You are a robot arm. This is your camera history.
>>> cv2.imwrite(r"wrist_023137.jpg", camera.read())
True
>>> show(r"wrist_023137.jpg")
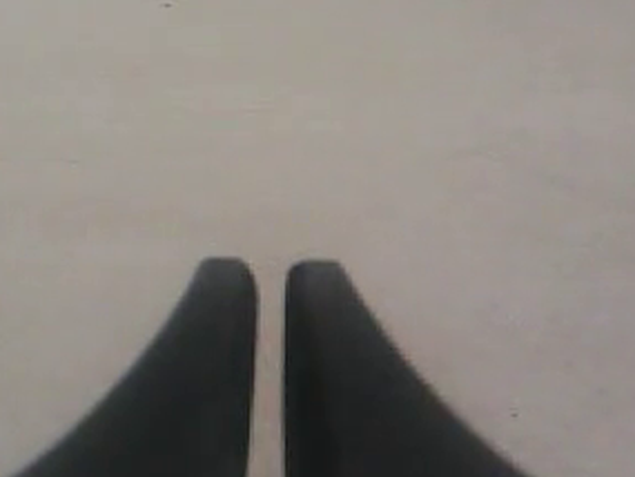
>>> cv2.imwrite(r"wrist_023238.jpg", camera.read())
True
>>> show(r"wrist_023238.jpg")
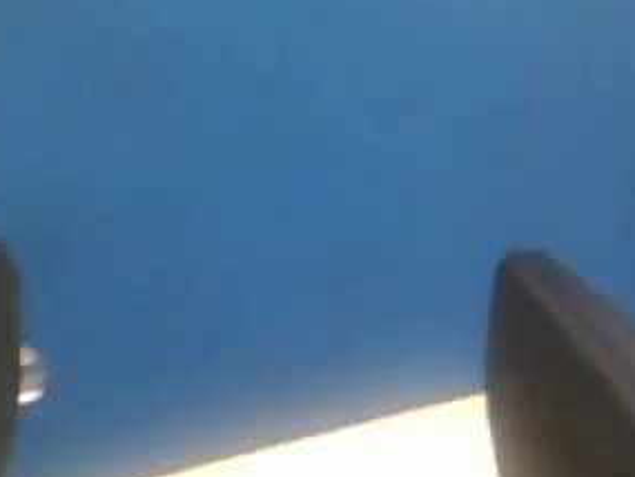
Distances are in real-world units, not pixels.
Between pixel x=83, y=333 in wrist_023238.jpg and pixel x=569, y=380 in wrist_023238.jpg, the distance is 8.4cm.
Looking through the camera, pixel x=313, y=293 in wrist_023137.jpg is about 10.7cm away.
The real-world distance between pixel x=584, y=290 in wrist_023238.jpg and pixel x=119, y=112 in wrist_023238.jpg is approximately 7.7cm.
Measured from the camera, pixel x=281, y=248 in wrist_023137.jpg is 40.8cm away.
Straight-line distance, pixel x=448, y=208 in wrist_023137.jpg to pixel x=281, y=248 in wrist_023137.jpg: 6.8cm.
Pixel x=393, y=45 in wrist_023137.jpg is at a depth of 51.6cm.
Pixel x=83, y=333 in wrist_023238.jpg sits 16.5cm from the camera.
